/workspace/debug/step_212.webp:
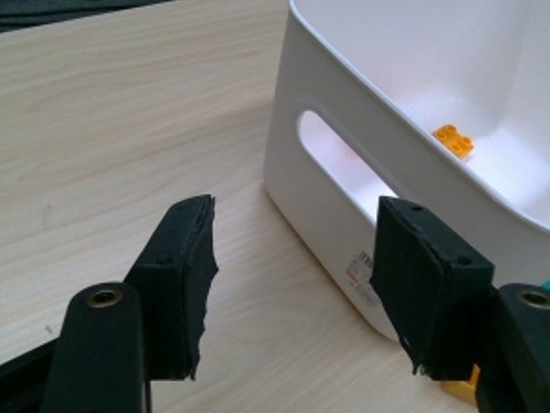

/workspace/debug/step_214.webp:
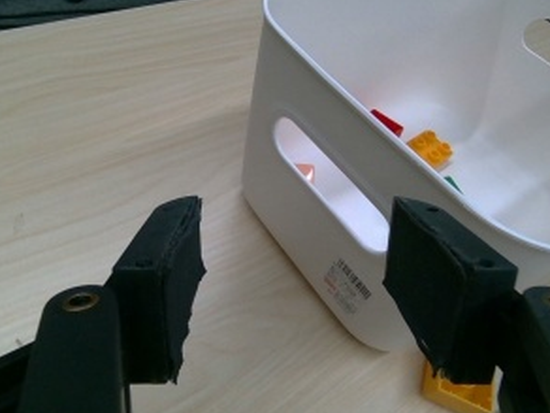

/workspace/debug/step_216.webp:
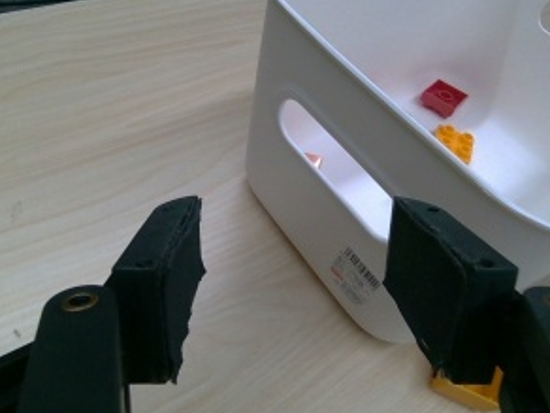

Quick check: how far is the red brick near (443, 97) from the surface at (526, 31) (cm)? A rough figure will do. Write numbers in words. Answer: Eight centimetres
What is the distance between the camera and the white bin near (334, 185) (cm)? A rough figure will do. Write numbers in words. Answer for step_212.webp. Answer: Twenty-two centimetres
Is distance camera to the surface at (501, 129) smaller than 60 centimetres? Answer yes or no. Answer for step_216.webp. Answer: Yes
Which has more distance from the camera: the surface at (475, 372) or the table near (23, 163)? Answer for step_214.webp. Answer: The table near (23, 163)
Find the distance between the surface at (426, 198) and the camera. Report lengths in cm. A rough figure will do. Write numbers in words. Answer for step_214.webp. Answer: Fifteen centimetres
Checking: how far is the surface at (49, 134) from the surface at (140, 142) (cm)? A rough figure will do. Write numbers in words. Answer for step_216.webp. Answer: Seven centimetres
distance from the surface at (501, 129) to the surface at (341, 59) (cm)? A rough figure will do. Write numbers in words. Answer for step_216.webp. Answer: Twenty-eight centimetres
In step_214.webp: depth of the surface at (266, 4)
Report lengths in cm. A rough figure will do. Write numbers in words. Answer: Nineteen centimetres
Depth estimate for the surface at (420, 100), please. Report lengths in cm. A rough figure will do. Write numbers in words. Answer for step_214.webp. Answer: Thirty-nine centimetres
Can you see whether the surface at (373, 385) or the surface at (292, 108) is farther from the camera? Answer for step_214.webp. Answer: The surface at (373, 385)
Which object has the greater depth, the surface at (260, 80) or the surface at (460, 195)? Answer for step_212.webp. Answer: The surface at (260, 80)
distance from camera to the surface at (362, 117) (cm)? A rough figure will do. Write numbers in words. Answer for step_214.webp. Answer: Sixteen centimetres
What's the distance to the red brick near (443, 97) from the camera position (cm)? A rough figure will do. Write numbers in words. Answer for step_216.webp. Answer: Thirty-seven centimetres
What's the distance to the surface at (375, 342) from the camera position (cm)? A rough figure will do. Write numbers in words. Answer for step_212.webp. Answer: Twenty-six centimetres
